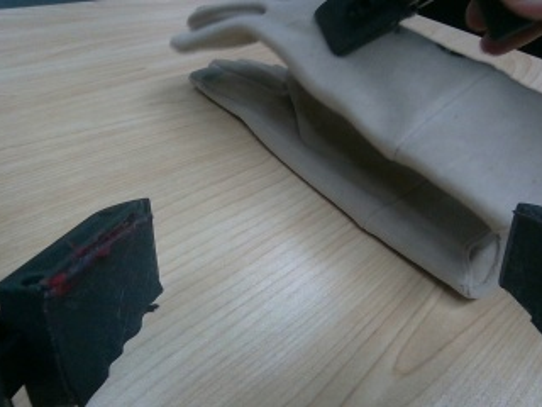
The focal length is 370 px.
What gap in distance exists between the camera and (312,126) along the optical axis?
24.0 cm

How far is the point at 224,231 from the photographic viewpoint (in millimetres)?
178

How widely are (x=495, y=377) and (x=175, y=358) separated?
118 mm

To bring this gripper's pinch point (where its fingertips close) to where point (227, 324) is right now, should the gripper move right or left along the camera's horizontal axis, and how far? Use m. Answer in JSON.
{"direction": "left", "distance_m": 0.033}

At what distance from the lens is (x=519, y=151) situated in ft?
0.46

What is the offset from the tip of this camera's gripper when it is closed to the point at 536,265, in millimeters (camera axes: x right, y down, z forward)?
(41, 6, -37)

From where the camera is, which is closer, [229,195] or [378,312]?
[378,312]

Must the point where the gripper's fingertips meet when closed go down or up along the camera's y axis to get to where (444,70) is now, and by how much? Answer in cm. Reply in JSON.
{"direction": "up", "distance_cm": 6.7}

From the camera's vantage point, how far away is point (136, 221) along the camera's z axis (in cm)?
8.0

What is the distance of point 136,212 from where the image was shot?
8.1cm

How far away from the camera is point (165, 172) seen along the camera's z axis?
20.9cm

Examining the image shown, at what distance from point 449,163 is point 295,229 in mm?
76

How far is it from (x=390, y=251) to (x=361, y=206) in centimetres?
3.0

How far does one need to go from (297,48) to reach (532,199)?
0.416 feet

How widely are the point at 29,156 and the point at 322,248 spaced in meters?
0.17

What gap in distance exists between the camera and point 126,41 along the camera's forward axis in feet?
1.14

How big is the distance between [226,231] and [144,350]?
0.06m

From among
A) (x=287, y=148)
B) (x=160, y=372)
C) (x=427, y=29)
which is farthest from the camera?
(x=427, y=29)

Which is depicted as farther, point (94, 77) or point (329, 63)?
point (94, 77)

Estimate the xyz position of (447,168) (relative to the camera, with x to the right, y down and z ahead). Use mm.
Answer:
(71, -14, 142)

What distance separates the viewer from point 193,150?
0.23 meters

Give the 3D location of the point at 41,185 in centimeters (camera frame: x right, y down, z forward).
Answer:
(-11.7, -0.9, 19.5)

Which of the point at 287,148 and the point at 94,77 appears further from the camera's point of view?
the point at 94,77

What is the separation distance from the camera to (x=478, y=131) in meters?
0.15

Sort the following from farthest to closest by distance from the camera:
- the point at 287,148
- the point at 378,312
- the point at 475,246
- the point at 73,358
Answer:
1. the point at 287,148
2. the point at 475,246
3. the point at 378,312
4. the point at 73,358

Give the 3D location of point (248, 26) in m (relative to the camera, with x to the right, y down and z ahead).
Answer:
(-0.012, -0.098, 0.204)

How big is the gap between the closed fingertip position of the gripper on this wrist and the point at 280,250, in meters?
0.06
